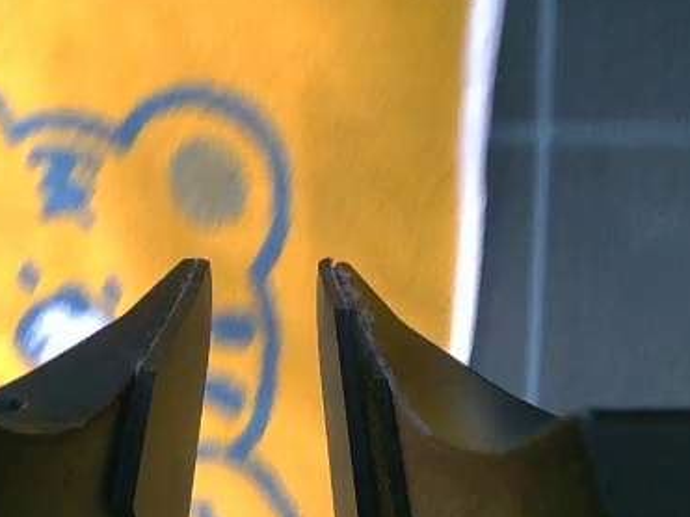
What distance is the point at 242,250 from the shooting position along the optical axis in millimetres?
221

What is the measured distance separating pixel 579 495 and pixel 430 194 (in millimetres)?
166

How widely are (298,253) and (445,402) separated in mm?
136

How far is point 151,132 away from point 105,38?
0.102ft

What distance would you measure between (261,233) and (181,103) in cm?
4.5

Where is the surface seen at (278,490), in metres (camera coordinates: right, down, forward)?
(-0.022, 0.075, 0.244)

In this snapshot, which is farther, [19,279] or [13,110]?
[19,279]

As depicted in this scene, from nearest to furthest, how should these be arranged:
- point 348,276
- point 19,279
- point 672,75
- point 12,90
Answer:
point 348,276
point 672,75
point 12,90
point 19,279

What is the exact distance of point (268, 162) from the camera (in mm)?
210

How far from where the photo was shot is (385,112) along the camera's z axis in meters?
0.198

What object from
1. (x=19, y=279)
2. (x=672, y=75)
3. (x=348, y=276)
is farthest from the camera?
(x=19, y=279)

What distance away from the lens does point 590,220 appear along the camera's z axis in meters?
0.194

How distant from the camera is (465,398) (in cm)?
8.5

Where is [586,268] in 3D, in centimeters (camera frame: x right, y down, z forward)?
(6.3, 0.2, 19.8)

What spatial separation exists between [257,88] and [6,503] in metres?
0.166

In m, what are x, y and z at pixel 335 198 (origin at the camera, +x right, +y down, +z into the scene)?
(-0.003, -0.017, 0.208)

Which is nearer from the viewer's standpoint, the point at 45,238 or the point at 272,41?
the point at 272,41

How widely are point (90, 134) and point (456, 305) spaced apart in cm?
12.3

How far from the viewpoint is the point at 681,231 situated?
0.189 meters

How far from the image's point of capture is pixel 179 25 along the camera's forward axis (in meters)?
0.200

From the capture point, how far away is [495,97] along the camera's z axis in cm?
19.1

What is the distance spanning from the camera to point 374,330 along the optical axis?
4.29 inches
